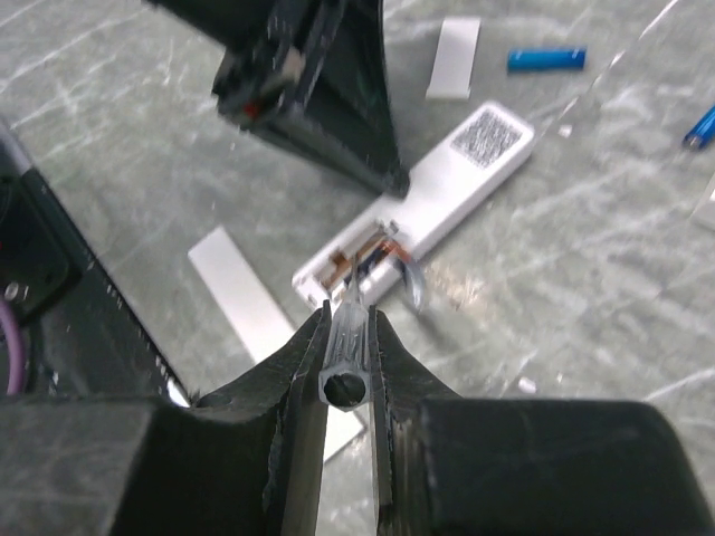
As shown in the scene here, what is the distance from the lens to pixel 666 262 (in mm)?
211

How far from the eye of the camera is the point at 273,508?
0.225 feet

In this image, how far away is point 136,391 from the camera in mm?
254

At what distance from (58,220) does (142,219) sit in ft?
0.235

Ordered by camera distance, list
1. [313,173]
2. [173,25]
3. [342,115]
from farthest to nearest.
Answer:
[173,25] → [313,173] → [342,115]

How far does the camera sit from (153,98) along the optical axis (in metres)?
0.331

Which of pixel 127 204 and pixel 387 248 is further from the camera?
pixel 127 204

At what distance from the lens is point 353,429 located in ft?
0.708

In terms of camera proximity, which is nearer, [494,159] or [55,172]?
[494,159]

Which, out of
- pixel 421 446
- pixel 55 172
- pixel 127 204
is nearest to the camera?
pixel 421 446

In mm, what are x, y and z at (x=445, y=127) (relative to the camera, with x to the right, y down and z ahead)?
(48, -83, 264)

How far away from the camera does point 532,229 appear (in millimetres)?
232

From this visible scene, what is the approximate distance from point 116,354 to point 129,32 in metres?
0.271

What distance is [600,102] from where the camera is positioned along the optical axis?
0.807 feet

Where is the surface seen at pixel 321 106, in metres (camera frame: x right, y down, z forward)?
(-0.019, -0.068, 0.187)

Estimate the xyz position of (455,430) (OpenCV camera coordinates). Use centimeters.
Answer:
(0.7, 1.2, 3.3)

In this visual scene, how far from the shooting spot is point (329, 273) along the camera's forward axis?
0.229m

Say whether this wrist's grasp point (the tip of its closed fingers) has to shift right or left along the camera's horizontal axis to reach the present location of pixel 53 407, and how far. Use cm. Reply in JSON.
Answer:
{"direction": "left", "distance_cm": 1.9}

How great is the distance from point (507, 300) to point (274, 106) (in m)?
0.144

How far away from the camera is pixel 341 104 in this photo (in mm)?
194

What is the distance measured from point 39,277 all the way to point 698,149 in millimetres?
399

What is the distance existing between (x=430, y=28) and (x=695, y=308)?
0.227m

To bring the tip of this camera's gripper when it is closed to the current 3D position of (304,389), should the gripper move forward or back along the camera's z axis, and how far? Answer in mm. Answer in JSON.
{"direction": "back", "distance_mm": 66}

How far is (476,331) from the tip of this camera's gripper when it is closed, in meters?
0.097

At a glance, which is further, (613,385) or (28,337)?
(28,337)

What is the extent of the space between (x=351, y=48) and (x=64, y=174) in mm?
258

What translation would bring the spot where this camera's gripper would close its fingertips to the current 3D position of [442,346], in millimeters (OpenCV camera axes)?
(45, 23, 74)
